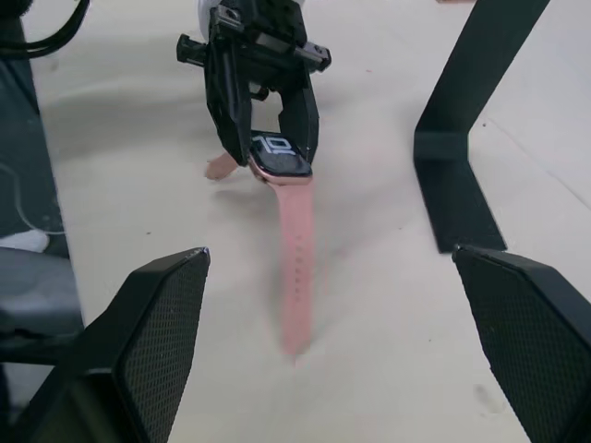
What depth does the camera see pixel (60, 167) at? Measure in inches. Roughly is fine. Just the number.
12
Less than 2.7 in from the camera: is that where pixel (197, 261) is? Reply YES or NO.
NO
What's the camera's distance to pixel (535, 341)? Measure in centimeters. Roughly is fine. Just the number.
7
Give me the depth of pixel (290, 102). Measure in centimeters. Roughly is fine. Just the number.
23
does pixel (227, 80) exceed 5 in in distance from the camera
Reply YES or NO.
YES
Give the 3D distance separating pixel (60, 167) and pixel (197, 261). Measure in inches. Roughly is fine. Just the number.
11
